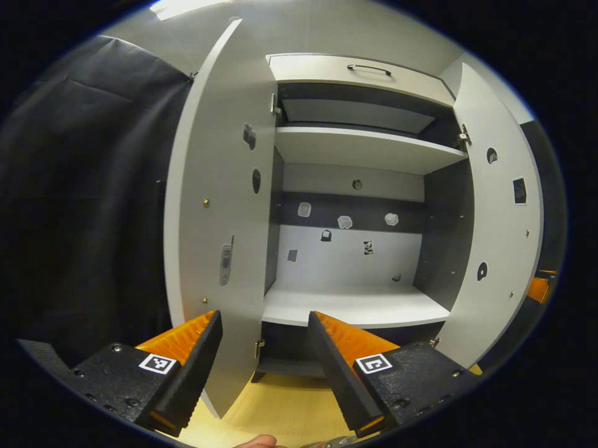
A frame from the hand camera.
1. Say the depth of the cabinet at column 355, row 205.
631 mm
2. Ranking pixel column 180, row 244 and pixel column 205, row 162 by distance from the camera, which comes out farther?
pixel column 205, row 162
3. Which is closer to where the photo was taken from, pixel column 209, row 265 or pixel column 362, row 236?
pixel column 209, row 265
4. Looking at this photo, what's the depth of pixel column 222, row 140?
162 mm
